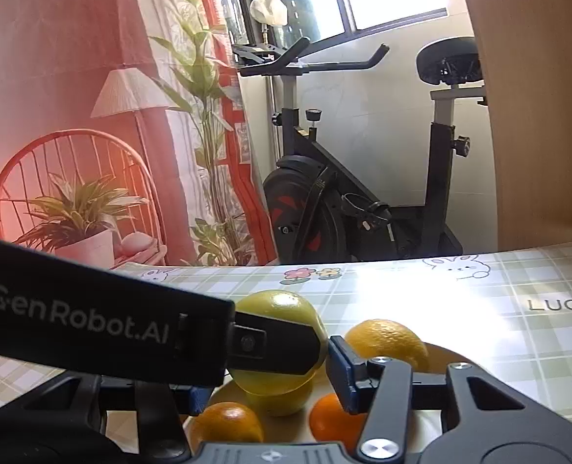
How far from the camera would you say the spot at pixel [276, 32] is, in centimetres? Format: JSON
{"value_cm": 159}
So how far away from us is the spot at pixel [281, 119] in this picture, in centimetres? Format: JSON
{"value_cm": 124}
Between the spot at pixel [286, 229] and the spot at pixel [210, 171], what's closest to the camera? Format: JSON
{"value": "spot at pixel [210, 171]"}
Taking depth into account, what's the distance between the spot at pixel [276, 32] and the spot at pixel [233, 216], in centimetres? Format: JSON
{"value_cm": 101}
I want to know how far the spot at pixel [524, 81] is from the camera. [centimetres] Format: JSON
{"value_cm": 40}
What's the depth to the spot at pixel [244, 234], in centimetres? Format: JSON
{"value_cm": 119}
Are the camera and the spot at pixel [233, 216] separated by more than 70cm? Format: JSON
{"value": true}
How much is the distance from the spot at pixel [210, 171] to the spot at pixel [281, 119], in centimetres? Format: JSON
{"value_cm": 35}
